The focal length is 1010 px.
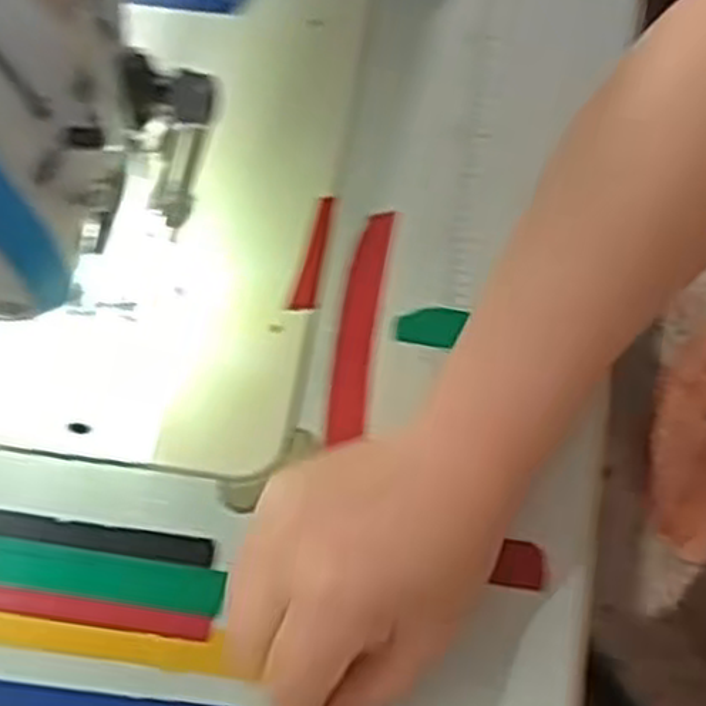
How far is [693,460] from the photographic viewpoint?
1.776 feet

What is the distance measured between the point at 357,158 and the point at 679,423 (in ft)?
0.79

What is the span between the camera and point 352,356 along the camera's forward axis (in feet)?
1.37

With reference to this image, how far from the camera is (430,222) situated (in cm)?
42.9

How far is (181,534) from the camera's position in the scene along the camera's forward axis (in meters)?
0.40

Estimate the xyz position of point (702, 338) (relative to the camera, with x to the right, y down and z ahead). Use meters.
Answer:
(0.198, -0.009, 0.552)

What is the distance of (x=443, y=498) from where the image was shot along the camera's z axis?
34.0 cm

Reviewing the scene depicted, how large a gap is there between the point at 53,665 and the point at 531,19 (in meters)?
0.34

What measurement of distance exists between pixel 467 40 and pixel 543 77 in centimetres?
4.1

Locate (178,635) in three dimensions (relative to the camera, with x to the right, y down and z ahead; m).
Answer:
(-0.065, 0.107, 0.392)

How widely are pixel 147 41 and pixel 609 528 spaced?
0.34 m

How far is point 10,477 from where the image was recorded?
0.42 m

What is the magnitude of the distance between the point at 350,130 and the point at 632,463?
0.24 meters

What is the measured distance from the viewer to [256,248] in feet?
1.42

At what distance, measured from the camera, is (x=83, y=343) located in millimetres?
429

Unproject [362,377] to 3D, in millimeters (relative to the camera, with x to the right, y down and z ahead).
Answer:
(5, 10, 413)

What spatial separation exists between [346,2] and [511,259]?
0.18 meters

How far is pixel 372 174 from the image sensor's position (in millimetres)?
441
